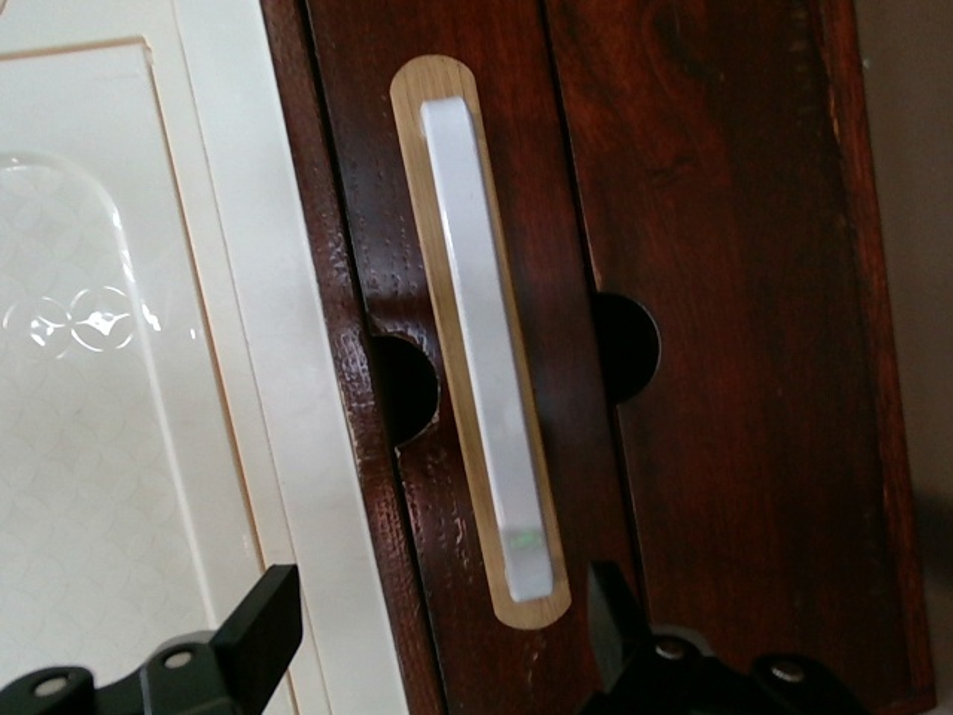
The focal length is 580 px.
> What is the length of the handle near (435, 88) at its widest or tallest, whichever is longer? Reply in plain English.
It's about 20.4 cm long.
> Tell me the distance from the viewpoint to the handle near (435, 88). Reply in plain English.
Somewhere near 19.1 cm.
